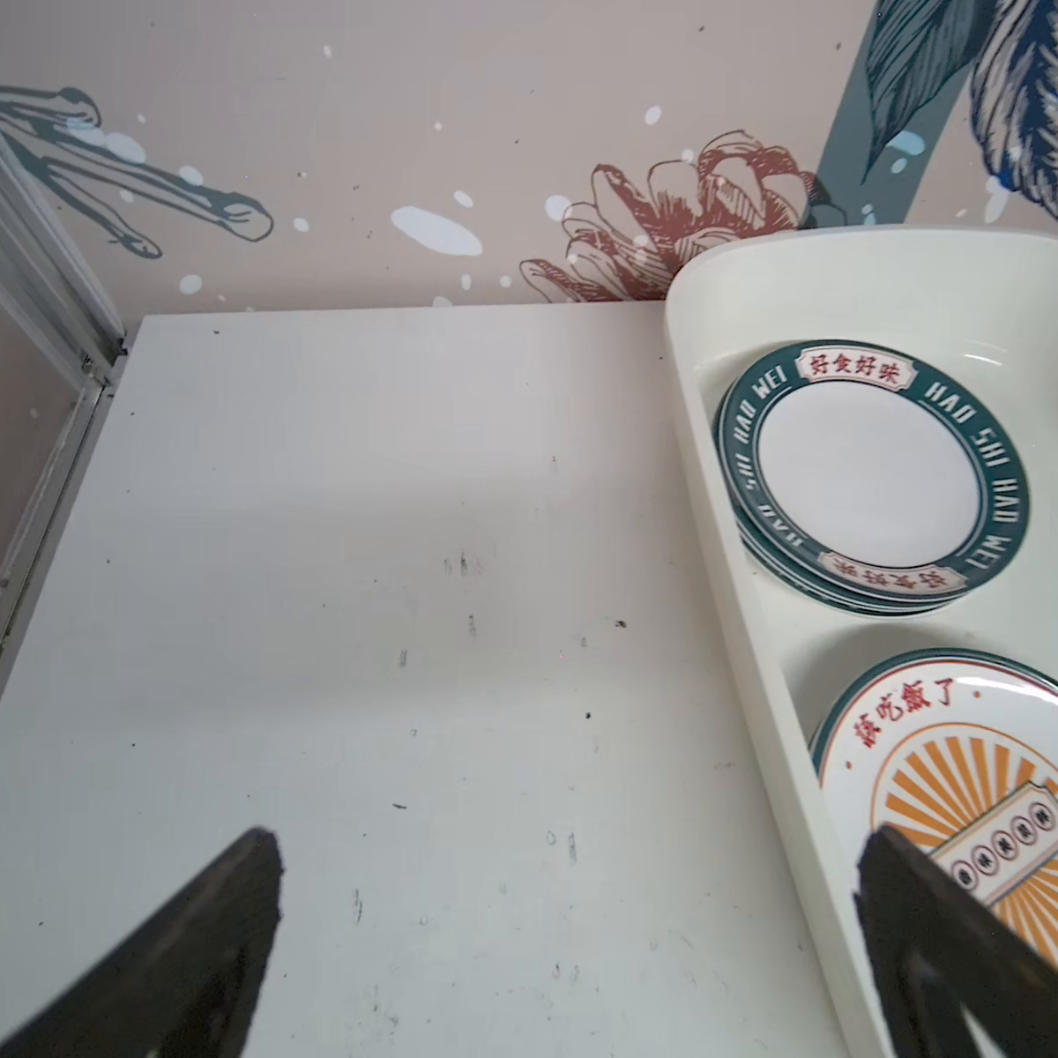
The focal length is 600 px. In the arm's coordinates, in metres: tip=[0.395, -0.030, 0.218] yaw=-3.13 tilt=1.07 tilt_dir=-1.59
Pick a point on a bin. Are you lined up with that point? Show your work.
Bin: at (749, 642)
Going straight down, the gripper lands at: (541, 918)
Error right in the picture ≈ 0.080 m
Error up in the picture ≈ 0.085 m
Picture right, in the arm's axes = (cos(yaw), sin(yaw)) = (cos(-3.13), sin(-3.13)) = (-1.000, -0.012)
Picture up, in the arm's axes = (-sin(yaw), cos(yaw)) = (0.012, -1.000)
Move = error right × picture right + error up × picture up = 0.080 × (-1.000, -0.012) + 0.085 × (0.012, -1.000) = (-0.079, -0.086) m
New position = tip + move = (0.395, -0.030) + (-0.079, -0.086) = (0.316, -0.116) m
Length of the move = √((-0.079)² + (-0.086)²) = 0.117 m
Lined up (within 0.02 m)? 0.117 ≥ 0.02, so no
